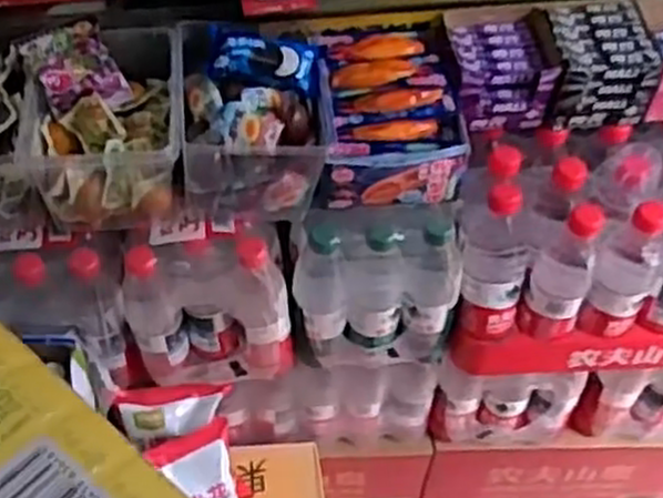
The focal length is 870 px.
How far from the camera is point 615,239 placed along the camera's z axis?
98.1 centimetres

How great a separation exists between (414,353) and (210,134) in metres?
0.39

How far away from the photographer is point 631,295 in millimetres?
1004

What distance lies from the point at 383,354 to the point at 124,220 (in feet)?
1.16

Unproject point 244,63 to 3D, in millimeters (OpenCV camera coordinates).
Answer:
(-91, -190, 906)

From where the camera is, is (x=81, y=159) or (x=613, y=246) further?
(x=613, y=246)

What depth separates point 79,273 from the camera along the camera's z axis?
90.6cm

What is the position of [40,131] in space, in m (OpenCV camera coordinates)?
(-0.304, -0.123, 0.890)

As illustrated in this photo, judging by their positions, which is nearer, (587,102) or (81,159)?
(81,159)

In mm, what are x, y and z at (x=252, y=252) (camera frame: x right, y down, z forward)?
(-83, 4, 903)

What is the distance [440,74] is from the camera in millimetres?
934

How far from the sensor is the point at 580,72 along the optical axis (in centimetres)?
94.1

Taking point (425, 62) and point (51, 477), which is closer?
point (51, 477)

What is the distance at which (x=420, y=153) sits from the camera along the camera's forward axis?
35.28 inches

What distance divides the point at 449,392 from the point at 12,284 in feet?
1.95

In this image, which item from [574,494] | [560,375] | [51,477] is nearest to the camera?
[51,477]

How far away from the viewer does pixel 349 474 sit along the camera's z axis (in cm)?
131.2

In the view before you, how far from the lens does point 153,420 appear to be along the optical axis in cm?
103.8

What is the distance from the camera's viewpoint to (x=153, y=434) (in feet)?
3.43

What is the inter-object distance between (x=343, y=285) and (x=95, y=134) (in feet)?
1.02

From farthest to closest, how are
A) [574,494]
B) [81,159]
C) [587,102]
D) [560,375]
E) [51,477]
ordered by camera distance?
[574,494] → [560,375] → [587,102] → [81,159] → [51,477]

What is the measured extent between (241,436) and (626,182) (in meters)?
0.59

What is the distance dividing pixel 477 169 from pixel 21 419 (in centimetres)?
82.2
